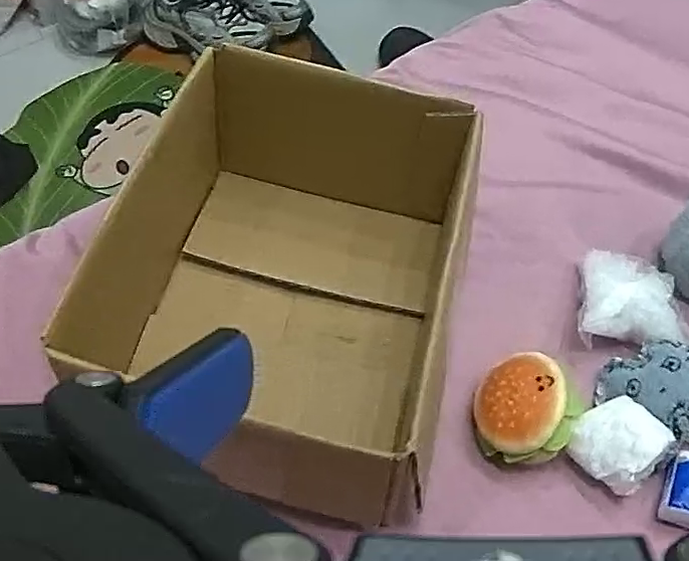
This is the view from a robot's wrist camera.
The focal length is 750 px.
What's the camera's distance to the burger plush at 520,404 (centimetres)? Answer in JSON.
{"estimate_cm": 34.8}

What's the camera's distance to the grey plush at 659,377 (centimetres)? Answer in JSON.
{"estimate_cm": 36.3}

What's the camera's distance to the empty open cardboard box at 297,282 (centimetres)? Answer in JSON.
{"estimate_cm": 40.8}

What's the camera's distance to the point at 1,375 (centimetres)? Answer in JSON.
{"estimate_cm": 35.8}

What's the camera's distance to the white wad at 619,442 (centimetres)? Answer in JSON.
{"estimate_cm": 33.5}

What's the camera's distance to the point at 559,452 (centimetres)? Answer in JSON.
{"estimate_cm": 36.1}

